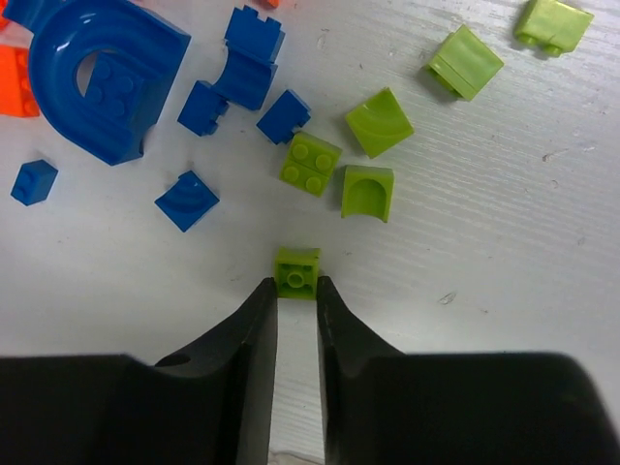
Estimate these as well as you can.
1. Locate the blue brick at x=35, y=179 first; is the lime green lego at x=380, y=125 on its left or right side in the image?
right
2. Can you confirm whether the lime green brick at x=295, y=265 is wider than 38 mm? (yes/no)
no
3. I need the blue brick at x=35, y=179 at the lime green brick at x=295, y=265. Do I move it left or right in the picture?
right
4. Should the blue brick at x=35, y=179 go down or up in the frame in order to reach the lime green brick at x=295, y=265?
down
